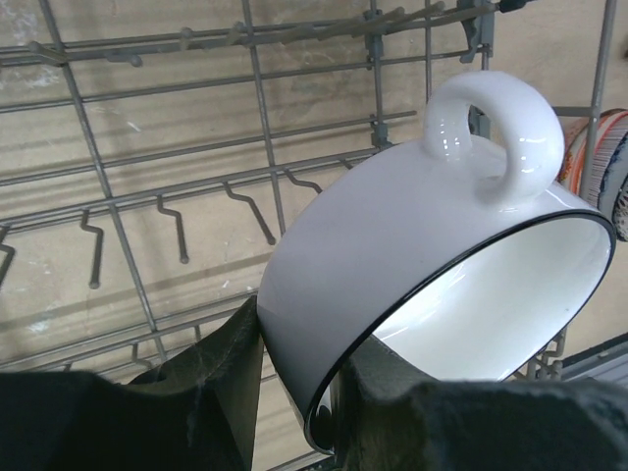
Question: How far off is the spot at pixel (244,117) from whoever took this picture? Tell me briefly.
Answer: Approximately 291 millimetres.

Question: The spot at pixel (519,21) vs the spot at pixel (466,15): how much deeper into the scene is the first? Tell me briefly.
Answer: 105 millimetres more distance.

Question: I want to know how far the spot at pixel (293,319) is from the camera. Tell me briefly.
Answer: 95 millimetres from the camera.

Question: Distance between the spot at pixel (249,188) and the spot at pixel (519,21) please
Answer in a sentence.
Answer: It's about 294 millimetres.

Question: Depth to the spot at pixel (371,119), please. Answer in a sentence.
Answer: It's about 323 millimetres away.

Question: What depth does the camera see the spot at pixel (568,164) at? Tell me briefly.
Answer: 341 millimetres, roughly.

